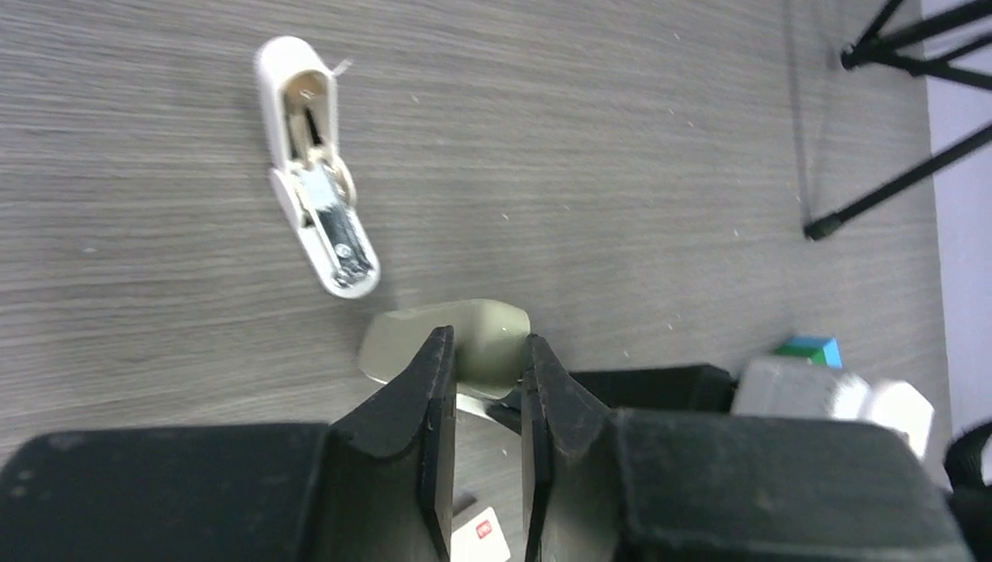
Query: The stubby white stapler less wide than 0.07 meters? Return a boolean.
Result: true
Query: How far is the stubby white stapler from where the picture was taken in m?
Result: around 0.213 meters
Query: Next: overall length of the stubby white stapler. [m]
Result: around 0.110 meters
